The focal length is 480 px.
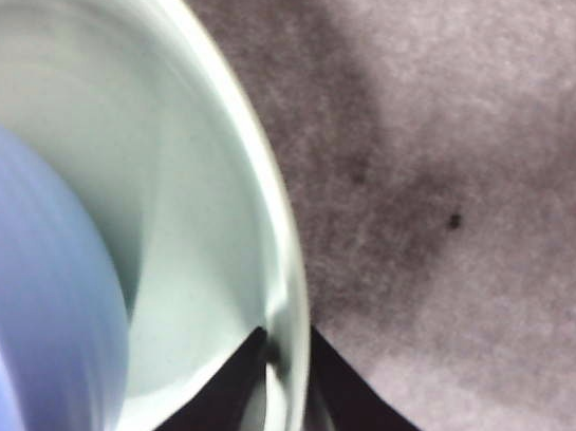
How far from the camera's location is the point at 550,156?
101mm

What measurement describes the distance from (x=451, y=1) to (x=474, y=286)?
0.206ft

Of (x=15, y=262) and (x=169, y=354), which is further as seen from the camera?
(x=169, y=354)

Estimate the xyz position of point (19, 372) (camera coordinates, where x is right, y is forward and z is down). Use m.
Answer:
(-0.066, 0.116, 0.039)

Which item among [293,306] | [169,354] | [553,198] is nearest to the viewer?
[553,198]

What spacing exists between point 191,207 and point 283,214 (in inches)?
1.23

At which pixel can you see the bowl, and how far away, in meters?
(11,325), 0.116 meters

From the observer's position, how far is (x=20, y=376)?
0.381 feet

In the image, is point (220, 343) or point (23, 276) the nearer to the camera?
point (23, 276)

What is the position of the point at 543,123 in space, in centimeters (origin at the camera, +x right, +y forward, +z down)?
(5.3, 10.0, -1.9)

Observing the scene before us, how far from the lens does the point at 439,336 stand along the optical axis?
0.383 feet

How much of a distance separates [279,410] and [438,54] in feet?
0.318

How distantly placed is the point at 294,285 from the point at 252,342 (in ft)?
0.065

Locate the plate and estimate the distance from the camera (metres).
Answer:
(211, 209), 0.133 metres

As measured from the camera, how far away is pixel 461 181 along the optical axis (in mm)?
108

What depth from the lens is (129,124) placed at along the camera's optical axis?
136 millimetres

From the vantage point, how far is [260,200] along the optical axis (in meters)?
0.126

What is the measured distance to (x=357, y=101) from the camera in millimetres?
111

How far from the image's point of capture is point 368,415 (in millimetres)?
79
